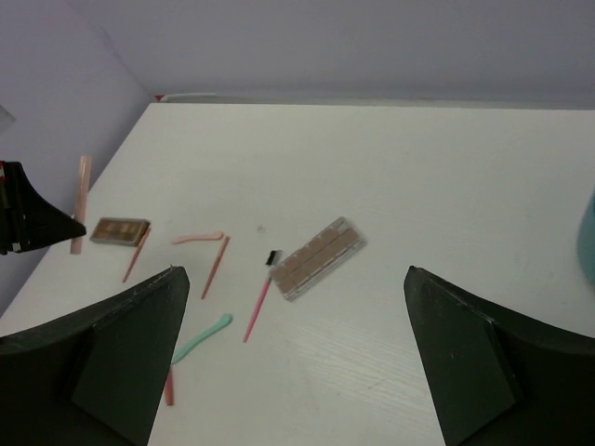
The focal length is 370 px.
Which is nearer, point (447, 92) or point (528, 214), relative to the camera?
point (528, 214)

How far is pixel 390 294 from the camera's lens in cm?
43.3

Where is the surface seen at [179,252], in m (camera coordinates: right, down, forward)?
(-0.188, 0.051, 0.602)

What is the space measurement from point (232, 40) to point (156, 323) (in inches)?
25.20

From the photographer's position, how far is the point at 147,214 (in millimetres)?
684

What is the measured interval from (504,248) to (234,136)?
0.495 metres

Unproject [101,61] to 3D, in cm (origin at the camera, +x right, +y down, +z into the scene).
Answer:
(-42.7, -35.5, 80.4)

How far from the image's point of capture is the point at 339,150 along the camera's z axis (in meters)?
0.578

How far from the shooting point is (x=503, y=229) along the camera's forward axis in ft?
1.376

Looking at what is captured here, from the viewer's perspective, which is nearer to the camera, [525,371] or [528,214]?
[525,371]

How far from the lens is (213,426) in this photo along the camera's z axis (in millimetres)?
435

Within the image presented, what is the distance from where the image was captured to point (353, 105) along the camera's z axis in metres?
0.635

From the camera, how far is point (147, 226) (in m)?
0.663

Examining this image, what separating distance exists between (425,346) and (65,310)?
2.275ft

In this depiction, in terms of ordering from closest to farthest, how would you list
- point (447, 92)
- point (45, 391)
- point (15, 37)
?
point (45, 391) → point (447, 92) → point (15, 37)

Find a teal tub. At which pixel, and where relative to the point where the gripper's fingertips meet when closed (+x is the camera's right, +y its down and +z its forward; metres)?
(588,236), offset (0.278, -0.007, 0.194)

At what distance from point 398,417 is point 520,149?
355 mm

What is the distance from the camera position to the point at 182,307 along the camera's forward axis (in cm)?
14.2
